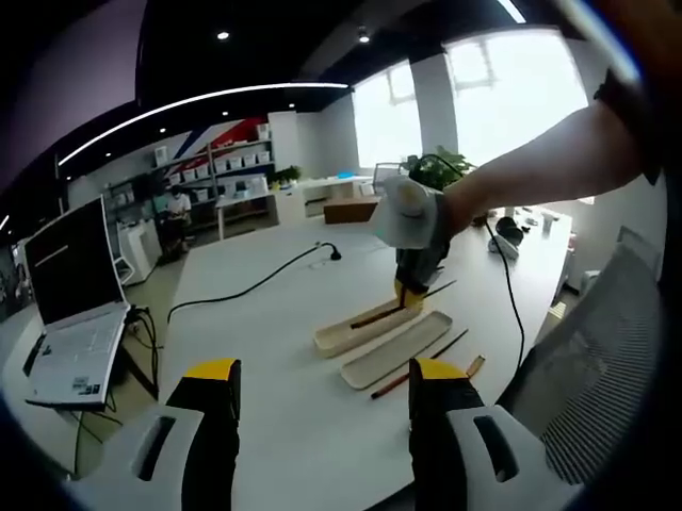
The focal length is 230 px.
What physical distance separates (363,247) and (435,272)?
53.7 centimetres

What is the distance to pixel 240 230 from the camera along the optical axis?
4068 mm

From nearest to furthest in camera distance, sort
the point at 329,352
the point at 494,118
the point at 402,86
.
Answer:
the point at 329,352
the point at 494,118
the point at 402,86

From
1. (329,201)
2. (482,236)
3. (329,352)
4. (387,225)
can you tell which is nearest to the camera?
(387,225)

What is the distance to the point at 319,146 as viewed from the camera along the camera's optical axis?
5530 mm

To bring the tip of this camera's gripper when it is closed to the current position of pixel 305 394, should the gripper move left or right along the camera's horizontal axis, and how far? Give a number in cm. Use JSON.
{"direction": "left", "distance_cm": 3.9}

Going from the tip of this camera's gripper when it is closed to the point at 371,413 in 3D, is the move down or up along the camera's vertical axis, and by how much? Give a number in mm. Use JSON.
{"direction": "down", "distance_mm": 164}

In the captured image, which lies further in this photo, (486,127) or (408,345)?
(486,127)

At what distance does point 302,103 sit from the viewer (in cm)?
491.1

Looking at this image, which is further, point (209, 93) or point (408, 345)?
point (209, 93)

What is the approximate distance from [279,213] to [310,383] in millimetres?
2861

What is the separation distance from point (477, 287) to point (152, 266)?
4.259 m

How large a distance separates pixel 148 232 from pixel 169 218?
0.549 meters

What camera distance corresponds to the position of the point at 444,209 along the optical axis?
0.227 metres

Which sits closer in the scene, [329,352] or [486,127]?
[329,352]

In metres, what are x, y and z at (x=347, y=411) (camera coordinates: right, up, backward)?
(0.022, -0.215, -0.264)

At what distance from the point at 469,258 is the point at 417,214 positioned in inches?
22.34

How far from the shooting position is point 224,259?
0.837 metres

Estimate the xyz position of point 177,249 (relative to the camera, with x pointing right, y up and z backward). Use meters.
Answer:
(-2.849, 0.157, -3.446)

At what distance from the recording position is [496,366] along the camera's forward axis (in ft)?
0.892

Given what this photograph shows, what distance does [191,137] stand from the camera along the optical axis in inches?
169.42

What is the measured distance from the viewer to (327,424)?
246 mm

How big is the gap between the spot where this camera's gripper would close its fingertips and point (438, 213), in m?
0.178

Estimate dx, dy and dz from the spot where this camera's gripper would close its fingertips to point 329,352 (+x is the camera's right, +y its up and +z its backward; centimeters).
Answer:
(-0.2, -11.1, -23.7)

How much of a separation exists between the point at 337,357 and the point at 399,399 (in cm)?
13.3

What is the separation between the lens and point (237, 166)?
4.698 metres

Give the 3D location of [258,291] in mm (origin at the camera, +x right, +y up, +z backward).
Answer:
(-203, -91, -593)
